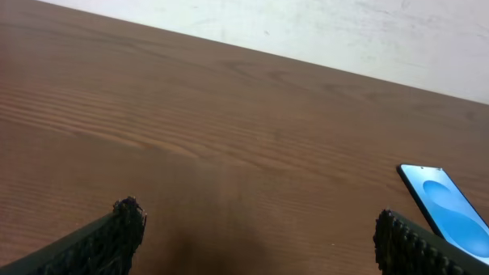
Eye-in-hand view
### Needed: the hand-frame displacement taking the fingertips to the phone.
right by 23.0 cm, down by 15.7 cm, forward by 15.3 cm

